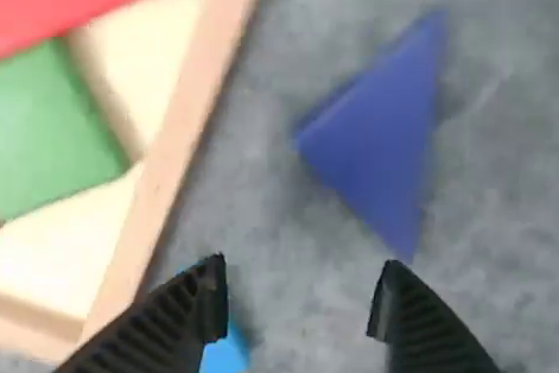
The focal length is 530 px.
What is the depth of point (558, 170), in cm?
14.1
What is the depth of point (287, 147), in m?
0.14
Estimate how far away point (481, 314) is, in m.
0.15
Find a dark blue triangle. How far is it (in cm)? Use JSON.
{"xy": [379, 147], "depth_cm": 13.0}
